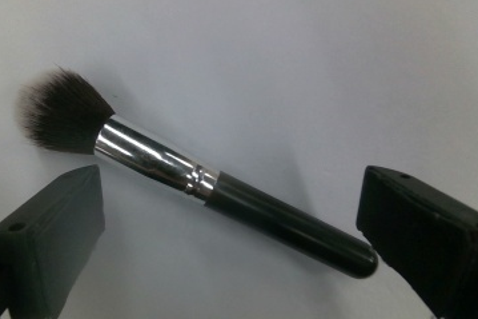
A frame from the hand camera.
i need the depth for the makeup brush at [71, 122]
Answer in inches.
4.7 inches
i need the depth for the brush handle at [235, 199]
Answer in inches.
4.8 inches
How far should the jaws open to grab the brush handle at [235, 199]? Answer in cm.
1.5 centimetres
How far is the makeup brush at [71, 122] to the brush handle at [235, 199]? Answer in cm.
7.5 centimetres
